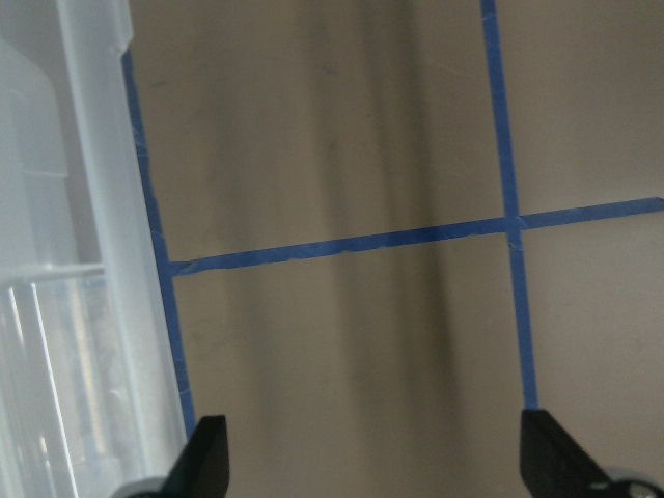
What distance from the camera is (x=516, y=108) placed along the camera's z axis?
1.050ft

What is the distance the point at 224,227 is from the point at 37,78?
0.15 m

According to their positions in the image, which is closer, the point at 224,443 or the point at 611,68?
the point at 224,443

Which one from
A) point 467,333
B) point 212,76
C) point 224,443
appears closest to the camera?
point 224,443

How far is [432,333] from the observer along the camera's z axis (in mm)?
334

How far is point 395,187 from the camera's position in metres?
0.32

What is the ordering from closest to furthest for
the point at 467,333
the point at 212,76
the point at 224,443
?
the point at 224,443 < the point at 212,76 < the point at 467,333

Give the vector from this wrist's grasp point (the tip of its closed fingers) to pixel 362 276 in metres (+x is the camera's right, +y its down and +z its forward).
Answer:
(0.008, -0.039, 0.169)

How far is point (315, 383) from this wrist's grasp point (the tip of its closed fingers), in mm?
181

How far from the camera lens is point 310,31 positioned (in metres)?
0.31

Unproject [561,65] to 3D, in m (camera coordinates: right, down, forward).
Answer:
(0.150, -0.121, 0.318)

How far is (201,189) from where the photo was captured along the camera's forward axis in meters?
0.32

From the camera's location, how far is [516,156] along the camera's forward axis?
0.32 meters

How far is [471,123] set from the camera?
1.051 feet

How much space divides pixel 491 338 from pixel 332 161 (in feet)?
0.54

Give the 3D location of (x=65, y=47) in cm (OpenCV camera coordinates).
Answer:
(-17.2, -13.0, 30.8)

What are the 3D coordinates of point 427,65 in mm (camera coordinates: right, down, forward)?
(61, -120, 316)

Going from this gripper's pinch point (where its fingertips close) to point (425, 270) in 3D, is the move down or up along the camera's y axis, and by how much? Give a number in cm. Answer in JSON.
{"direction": "up", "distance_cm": 4.3}

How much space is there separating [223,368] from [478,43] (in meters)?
0.28

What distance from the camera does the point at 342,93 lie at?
0.32 metres

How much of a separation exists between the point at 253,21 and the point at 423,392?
27.4 centimetres

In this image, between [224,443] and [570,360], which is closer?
[224,443]

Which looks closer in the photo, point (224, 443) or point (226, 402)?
point (224, 443)

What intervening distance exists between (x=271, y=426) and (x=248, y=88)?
0.23 meters

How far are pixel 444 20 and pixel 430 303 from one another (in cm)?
18.7

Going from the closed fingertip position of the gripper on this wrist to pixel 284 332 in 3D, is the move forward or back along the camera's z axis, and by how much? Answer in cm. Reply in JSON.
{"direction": "forward", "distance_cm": 17.2}

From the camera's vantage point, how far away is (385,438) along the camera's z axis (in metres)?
0.34
